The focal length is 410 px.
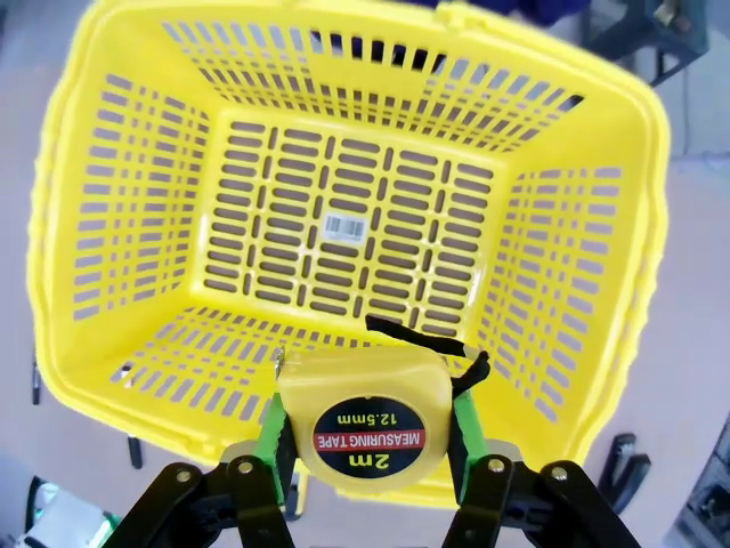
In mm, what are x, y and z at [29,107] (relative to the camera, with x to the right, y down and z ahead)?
(-416, -217, 353)

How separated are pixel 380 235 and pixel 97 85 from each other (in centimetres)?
26.3

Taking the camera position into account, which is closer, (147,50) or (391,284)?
(147,50)

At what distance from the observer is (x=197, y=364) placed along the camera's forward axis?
28.0cm

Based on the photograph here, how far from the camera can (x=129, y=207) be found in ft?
0.86

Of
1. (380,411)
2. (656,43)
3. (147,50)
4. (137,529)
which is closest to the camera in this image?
(137,529)

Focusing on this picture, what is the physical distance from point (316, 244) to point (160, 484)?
29.9 centimetres

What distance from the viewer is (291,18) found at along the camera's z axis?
0.610 feet

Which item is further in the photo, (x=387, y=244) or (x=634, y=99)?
(x=387, y=244)

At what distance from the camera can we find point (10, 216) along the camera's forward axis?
37.7 cm

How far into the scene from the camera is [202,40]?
0.22 m

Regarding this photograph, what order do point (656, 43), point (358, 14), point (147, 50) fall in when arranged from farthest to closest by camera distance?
point (656, 43)
point (147, 50)
point (358, 14)

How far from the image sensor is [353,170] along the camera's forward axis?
36.6 centimetres

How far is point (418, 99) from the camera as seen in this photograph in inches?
10.60

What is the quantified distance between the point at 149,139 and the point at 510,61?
249 millimetres

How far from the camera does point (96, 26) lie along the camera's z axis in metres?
0.17

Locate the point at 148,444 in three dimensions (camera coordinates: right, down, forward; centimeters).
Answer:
(-26.0, 19.3, 42.4)

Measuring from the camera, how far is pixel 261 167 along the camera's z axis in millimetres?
362

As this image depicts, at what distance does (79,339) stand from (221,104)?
9.21 inches

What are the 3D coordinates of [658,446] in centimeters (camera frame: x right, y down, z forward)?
(38.9, 21.7, 42.1)

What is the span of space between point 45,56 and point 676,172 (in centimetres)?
195.7

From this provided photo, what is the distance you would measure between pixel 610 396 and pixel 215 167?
1.205ft

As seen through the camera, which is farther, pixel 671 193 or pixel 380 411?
pixel 671 193
